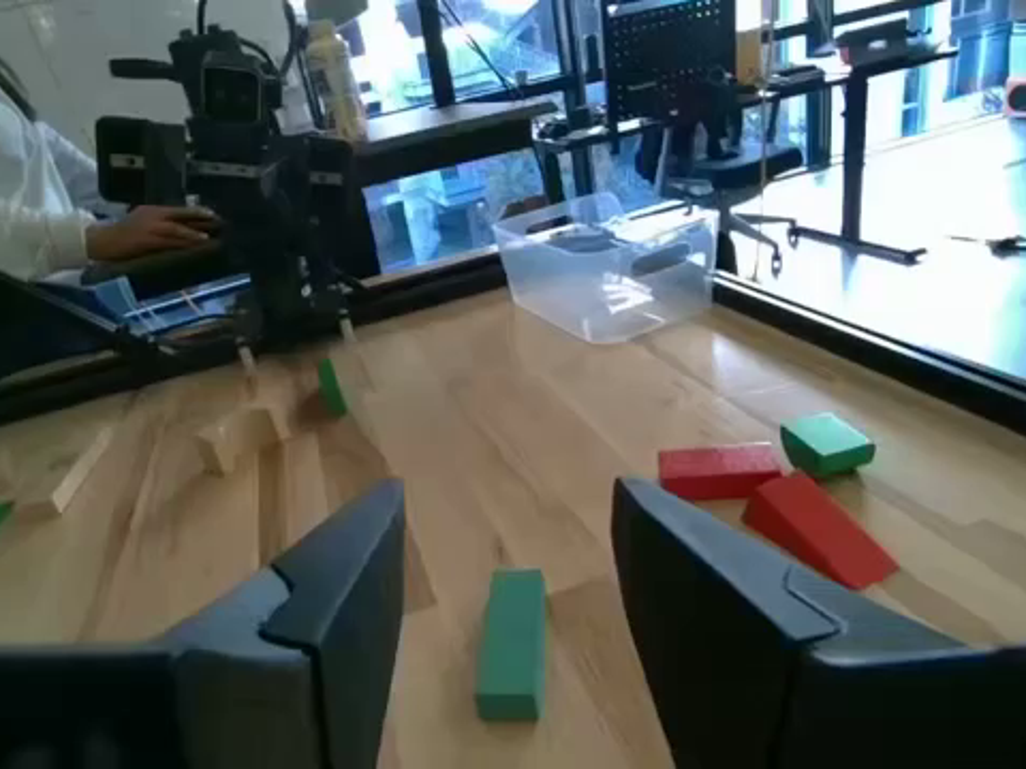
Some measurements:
1. Toward the green block at column 511, row 641: must the red block at column 791, row 513 shift left or right in the frame?
A) left B) right
A
2. Is a gripper opening of 3 inches wide enough to fit around the green block at column 511, row 641?
A) No B) Yes
B
3. Image question: is the green block at column 511, row 641 up or down from the red block at column 791, row 513?
A) up B) down
B
